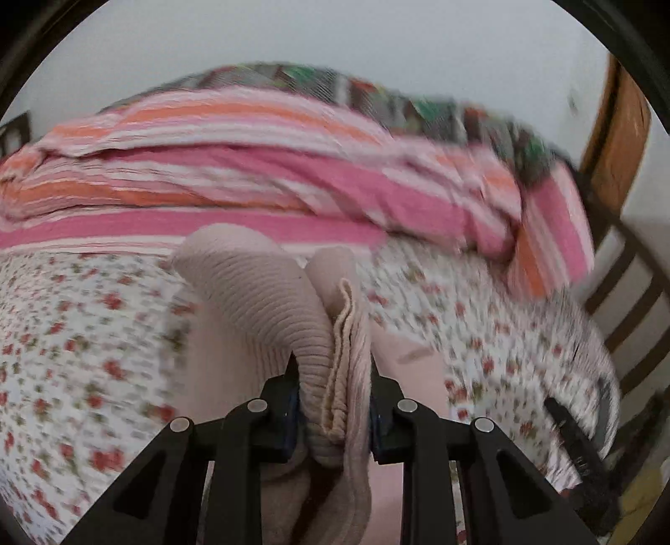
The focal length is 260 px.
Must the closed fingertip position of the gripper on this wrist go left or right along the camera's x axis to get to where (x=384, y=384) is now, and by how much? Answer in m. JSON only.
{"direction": "right", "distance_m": 0.020}

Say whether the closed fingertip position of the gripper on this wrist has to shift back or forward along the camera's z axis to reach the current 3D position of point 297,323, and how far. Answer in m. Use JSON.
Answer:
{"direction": "back", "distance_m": 0.026}

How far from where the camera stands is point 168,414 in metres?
0.177

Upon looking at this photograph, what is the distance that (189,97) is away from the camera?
298mm

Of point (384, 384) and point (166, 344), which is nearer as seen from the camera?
point (384, 384)

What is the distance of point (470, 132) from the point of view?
0.420 m

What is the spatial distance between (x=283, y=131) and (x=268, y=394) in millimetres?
369

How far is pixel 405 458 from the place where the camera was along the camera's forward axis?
0.064 m

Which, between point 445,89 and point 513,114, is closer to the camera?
point 445,89

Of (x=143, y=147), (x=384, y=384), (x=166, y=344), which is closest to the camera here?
(x=384, y=384)

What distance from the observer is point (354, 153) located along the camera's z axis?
1.189 feet

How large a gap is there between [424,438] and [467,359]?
0.279m

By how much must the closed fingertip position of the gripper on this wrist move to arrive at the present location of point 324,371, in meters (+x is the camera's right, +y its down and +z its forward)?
(-0.002, -0.005, -0.037)

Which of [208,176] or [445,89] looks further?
[445,89]

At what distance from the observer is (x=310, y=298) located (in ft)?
0.365

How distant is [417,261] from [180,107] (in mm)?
501

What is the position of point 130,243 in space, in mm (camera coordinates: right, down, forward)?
(-317, -76, 313)

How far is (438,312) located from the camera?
354 mm

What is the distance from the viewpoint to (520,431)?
0.216 metres

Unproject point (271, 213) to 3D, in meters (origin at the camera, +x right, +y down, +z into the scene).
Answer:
(-0.099, -0.131, 0.409)

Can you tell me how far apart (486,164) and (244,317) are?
54.9 centimetres

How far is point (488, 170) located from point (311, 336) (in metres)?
0.527

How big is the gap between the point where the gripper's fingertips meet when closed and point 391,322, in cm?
20.6

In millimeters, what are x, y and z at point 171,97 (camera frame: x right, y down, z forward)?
(-280, -342, 289)

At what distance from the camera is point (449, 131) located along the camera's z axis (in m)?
0.438

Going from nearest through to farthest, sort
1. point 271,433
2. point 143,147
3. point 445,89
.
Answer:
1. point 271,433
2. point 143,147
3. point 445,89

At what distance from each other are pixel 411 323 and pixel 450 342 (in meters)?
0.060
